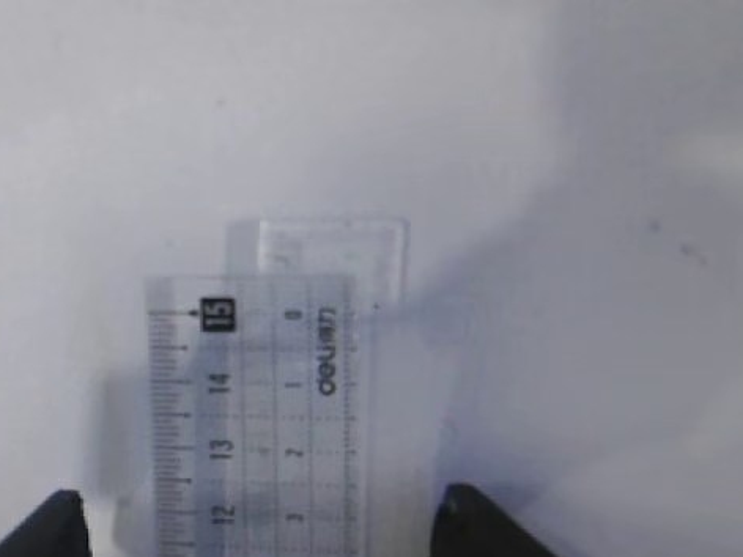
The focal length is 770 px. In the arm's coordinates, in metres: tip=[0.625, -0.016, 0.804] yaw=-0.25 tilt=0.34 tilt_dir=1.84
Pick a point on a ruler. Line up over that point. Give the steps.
Ruler: at (258, 471)
Spot straight below the gripper: (255, 509)
Offset right in the image: about 0.001 m
Offset up in the image: about 0.008 m
Image right, in the arm's axes = (cos(yaw), sin(yaw)) = (cos(-0.25), sin(-0.25)) = (0.969, -0.247)
Image up, in the arm's axes = (-sin(yaw), cos(yaw)) = (0.247, 0.969)
Move = offset right * image right + offset up * image up = 0.001 * (0.969, -0.247) + 0.008 * (0.247, 0.969) = (0.003, 0.008) m
New position = tip + move = (0.625, -0.016) + (0.003, 0.008) = (0.628, -0.008) m
Distance to move = sqrt(0.003^2 + 0.008^2) = 0.009 m
Lined up to begin with (within 0.02 m)? 0.009 < 0.02, so yes
